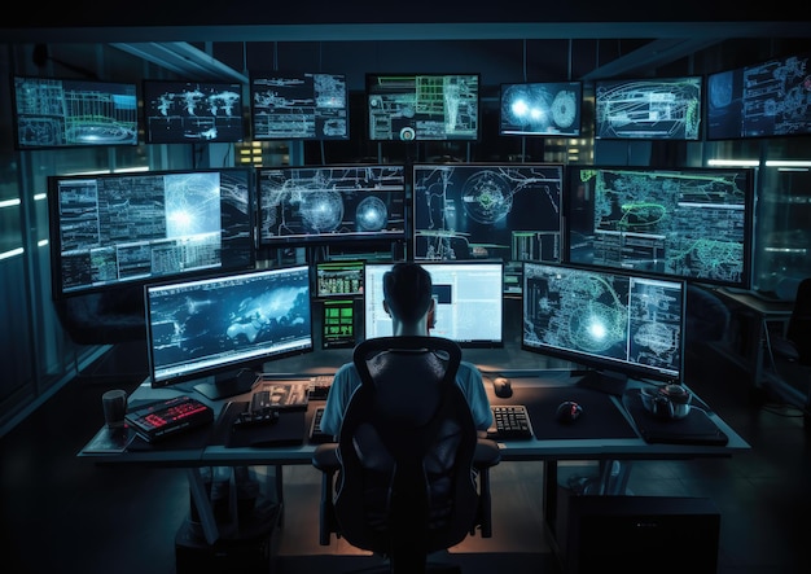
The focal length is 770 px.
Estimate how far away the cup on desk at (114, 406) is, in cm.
268.4
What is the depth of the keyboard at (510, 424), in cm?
261.3
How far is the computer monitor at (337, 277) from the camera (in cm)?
330.5
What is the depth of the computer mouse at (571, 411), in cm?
267.8
